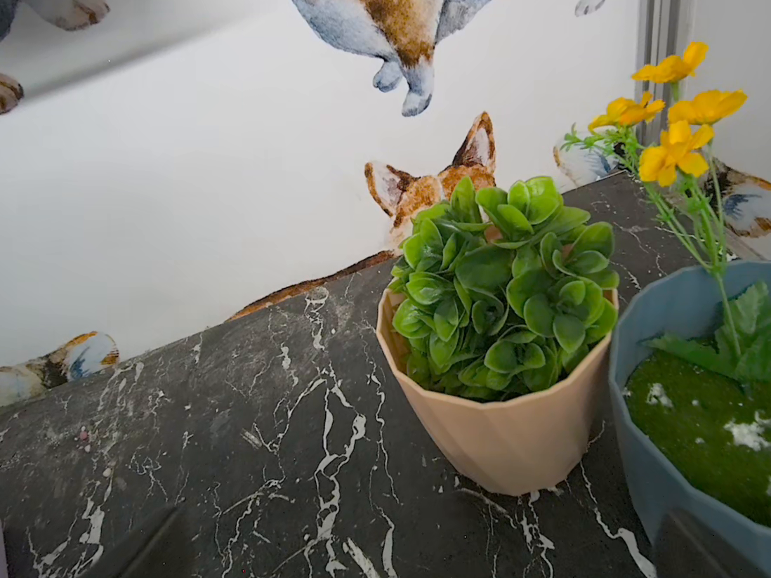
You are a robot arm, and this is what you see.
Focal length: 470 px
Question: Hey, is the hand aimed at the potted plant near 497,308 to within about 0.99in?
Answer: no

Question: Is the peach pot near 516,442 found on the right side of the jaws from the camera's view?
Answer: yes

Question: Along the line the hand is pointing, how far ahead of the fingertips does the peach pot near 516,442 lie? Use a full sentence.
Answer: The gripper's remaining advance to be level with the peach pot near 516,442 is 4.6in.

Question: How far in front of the tool tip does the potted plant near 497,308 sit along the tool axis, ignoring sideways offset? Use a full sentence.
Answer: Looking down the gripper's axis, the fingertips are behind the potted plant near 497,308 by 5.8in.

